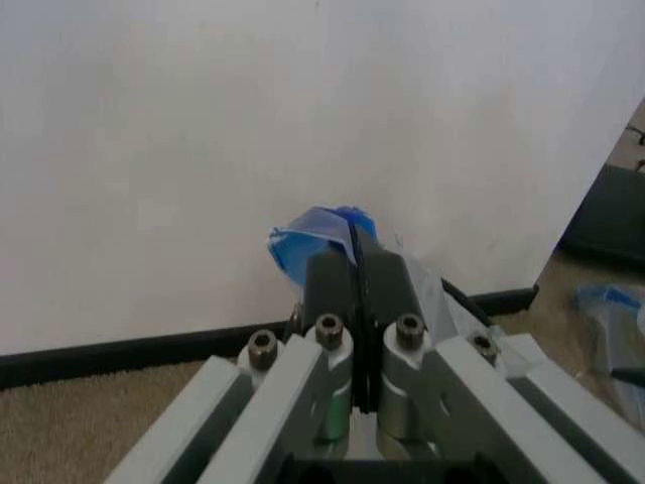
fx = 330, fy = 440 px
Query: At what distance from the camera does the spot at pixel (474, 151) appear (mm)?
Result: 477 mm
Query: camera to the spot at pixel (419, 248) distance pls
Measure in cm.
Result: 55.0 cm
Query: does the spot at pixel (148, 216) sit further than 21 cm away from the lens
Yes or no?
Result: yes
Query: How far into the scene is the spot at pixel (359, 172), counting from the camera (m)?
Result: 0.443 m
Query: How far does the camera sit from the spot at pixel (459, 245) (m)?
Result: 0.572 m
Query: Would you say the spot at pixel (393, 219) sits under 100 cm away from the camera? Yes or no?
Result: yes
